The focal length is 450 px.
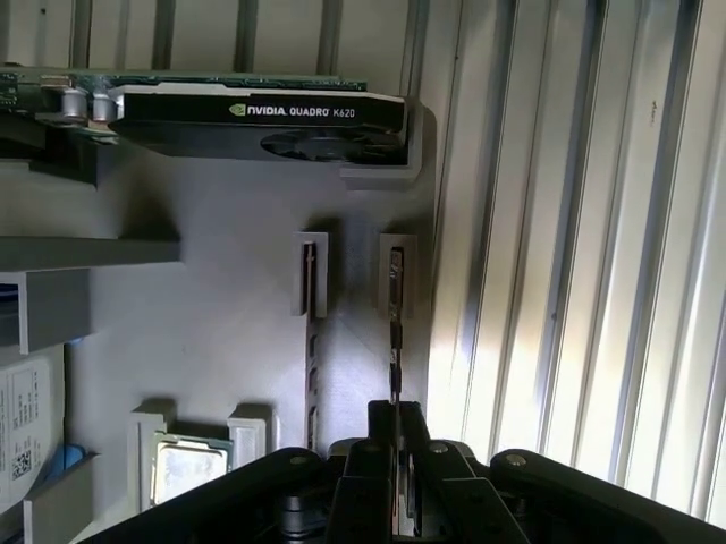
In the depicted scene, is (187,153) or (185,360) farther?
(185,360)

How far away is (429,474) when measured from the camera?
0.10 meters

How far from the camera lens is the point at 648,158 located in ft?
0.66

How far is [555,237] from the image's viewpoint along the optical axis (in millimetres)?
205

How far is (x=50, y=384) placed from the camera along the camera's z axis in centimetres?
19.8

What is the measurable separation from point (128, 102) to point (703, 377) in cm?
26.0

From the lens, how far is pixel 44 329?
182 millimetres

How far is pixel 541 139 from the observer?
0.20 meters

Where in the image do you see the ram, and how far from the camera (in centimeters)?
(396, 329), 19.6 centimeters

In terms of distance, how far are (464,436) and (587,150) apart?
144 millimetres

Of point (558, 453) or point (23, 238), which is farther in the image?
point (558, 453)

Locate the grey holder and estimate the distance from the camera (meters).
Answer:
(298, 295), 0.183 meters

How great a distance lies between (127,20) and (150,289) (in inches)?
4.93

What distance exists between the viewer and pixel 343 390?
20.8cm

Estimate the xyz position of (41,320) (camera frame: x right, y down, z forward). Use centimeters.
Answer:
(-13.1, 1.8, 18.1)

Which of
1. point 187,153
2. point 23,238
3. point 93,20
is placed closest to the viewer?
point 23,238

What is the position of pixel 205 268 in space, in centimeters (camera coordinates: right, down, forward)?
(-7.3, -0.4, 20.6)

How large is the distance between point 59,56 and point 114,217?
0.08 m

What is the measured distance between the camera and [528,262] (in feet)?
0.68
